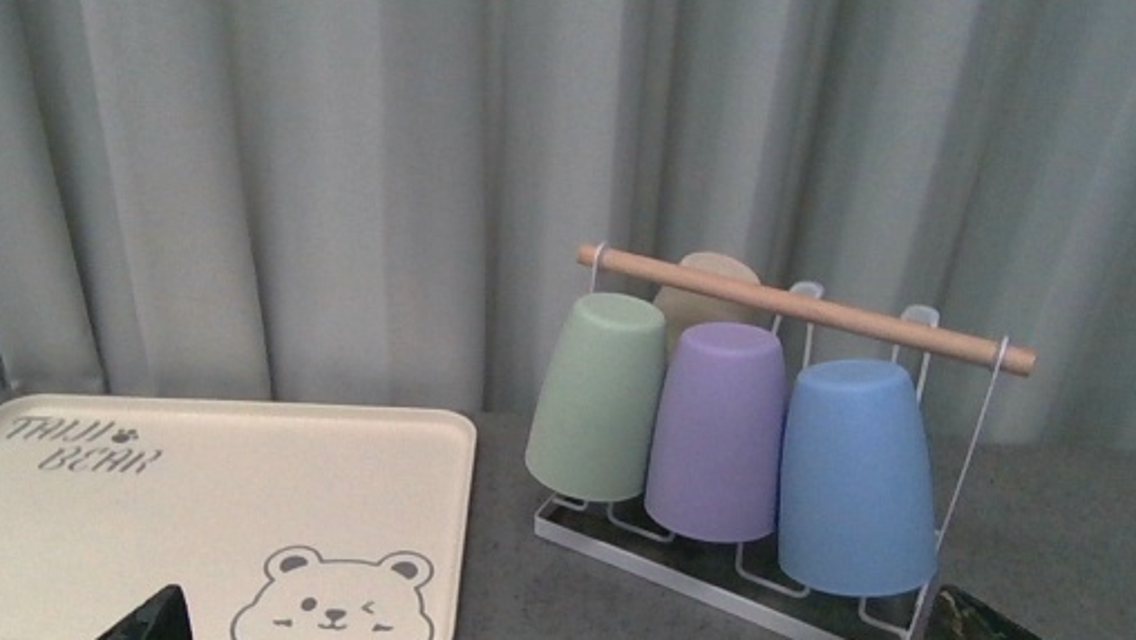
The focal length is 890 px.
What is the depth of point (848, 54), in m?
0.62
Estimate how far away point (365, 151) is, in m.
0.62
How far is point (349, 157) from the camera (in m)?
0.62
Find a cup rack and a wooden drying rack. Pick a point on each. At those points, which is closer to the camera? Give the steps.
Cup rack: at (739, 578), depth ~ 53.7 cm
Wooden drying rack: at (938, 341), depth ~ 45.6 cm
Compare the depths: 45.6 < 53.7
Closer: wooden drying rack
